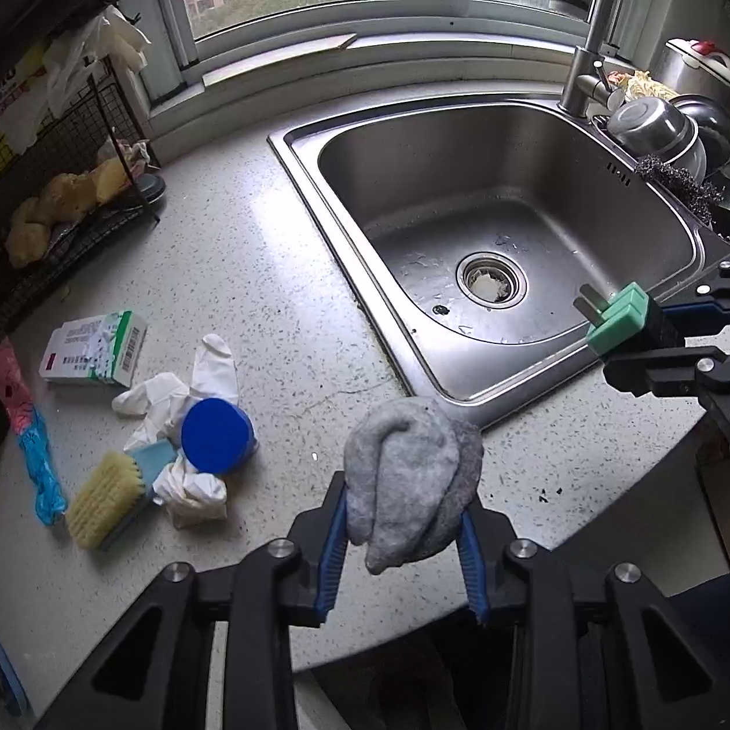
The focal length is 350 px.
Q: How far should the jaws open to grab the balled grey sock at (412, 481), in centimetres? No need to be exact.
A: 4 centimetres
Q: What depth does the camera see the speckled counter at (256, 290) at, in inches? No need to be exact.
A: The speckled counter at (256, 290) sits about 9 inches away.
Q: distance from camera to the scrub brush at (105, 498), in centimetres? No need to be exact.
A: Approximately 16 centimetres.
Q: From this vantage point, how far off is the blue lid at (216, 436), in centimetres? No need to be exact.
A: That's 19 centimetres.
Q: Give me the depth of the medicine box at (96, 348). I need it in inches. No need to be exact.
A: Depth: 8 inches.
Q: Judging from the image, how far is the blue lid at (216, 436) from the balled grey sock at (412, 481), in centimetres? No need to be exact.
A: approx 14 centimetres
